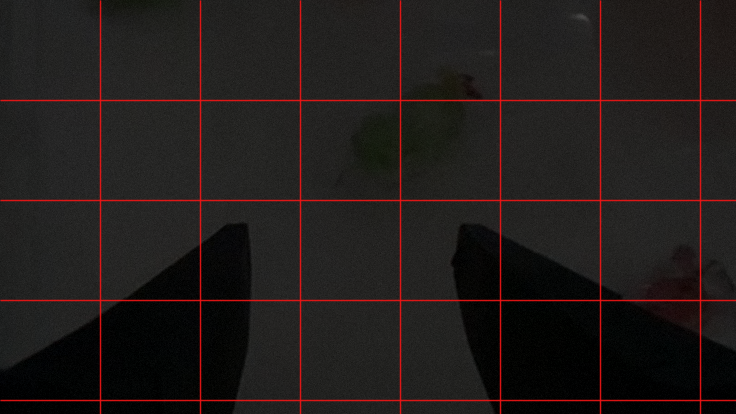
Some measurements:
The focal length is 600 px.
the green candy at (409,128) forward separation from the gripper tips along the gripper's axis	0.106 metres.
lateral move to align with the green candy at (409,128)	Right: 0.027 metres.
